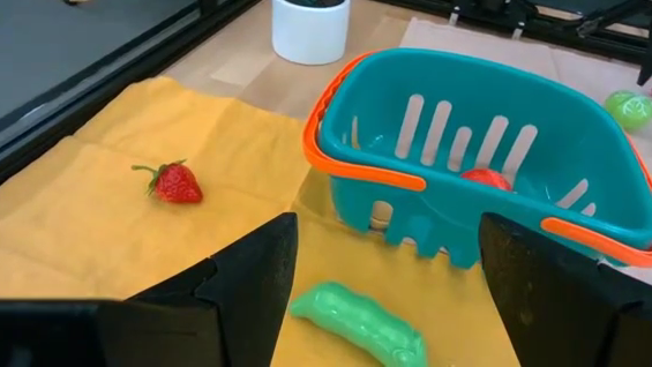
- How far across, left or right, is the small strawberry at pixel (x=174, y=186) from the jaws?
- Close to 0.141 meters to the left.
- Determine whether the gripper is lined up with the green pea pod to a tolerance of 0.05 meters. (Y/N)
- N.
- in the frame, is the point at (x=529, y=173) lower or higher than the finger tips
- In the frame, the point at (x=529, y=173) appears higher than the finger tips.
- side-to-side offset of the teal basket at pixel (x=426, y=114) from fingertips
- Close to 0.062 meters to the right.
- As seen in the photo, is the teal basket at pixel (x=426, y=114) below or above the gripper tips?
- In the photo, the teal basket at pixel (x=426, y=114) is above the gripper tips.
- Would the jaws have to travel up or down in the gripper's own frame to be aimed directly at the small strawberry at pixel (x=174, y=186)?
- Move down.
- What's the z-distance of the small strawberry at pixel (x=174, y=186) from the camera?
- Looks like 0.280 meters.
